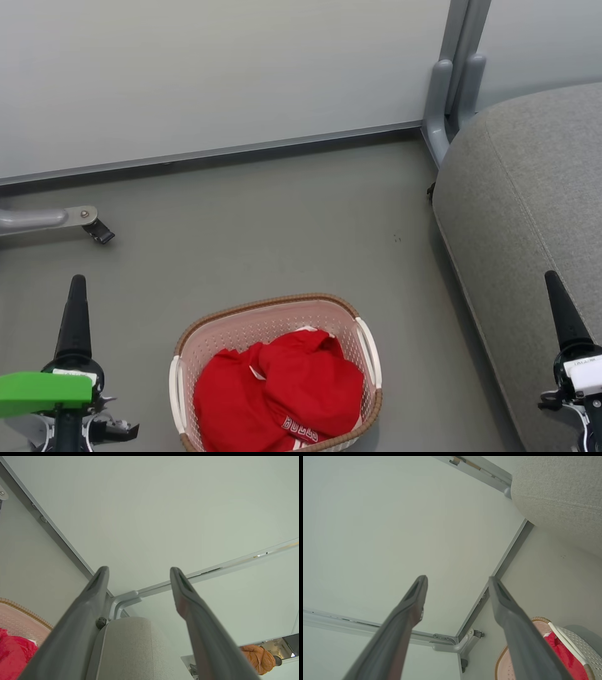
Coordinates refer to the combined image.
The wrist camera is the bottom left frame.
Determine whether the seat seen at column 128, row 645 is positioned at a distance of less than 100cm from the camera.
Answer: yes
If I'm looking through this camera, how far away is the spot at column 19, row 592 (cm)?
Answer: 48.3
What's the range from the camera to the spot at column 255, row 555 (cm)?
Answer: 83.0
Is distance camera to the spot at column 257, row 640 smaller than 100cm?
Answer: no
